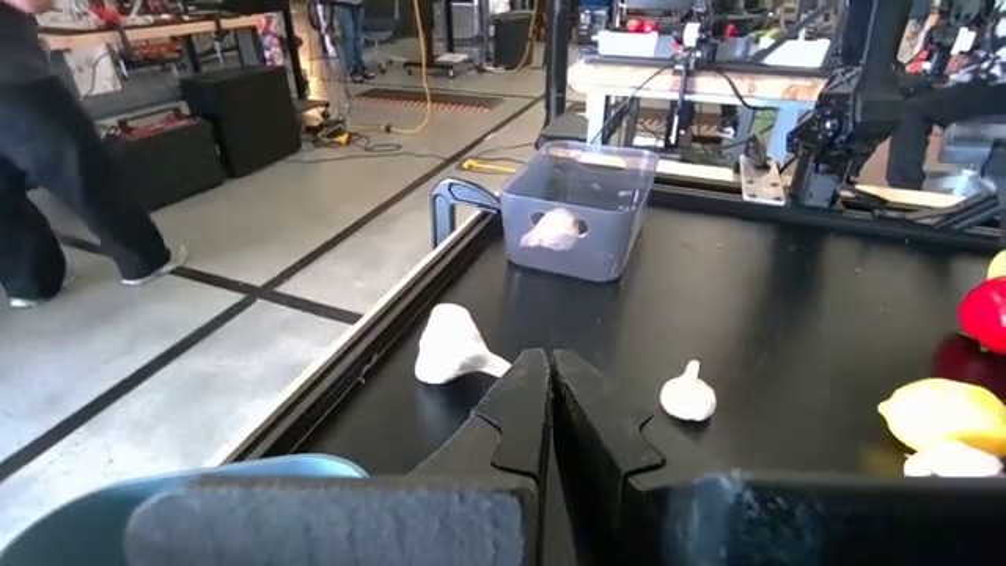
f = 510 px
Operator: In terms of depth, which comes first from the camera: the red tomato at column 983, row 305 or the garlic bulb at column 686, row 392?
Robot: The garlic bulb
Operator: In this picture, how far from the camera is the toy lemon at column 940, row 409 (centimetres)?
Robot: 31.1 cm
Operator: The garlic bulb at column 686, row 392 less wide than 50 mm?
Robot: Yes
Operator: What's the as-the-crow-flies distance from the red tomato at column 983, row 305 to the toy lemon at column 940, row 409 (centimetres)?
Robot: 16.2 cm
